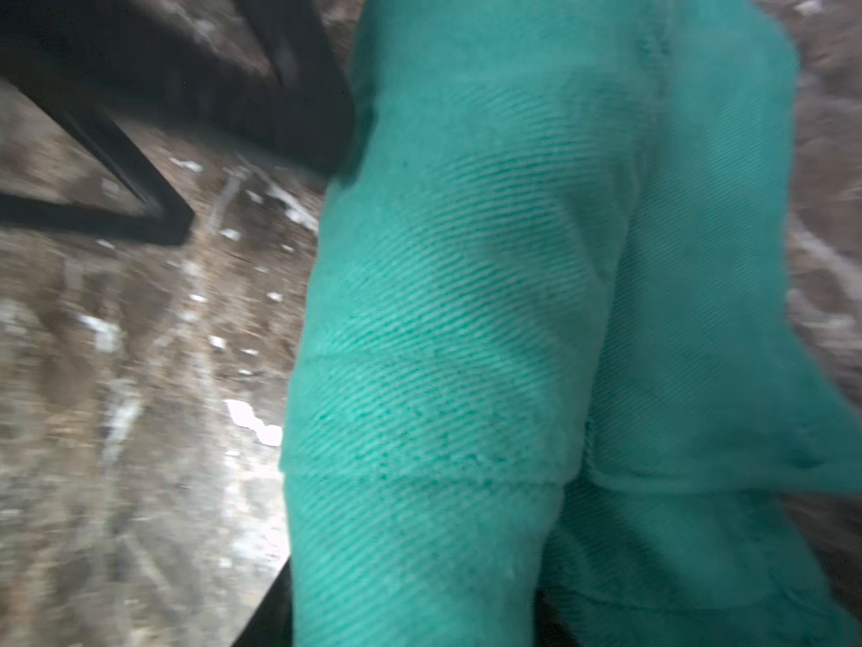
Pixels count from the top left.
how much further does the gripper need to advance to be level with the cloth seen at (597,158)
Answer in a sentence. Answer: To be level with the cloth seen at (597,158), the gripper must still advance 2.4 centimetres.
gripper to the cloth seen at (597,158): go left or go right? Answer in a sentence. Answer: Relative to the end effector, the cloth seen at (597,158) falls on the right.
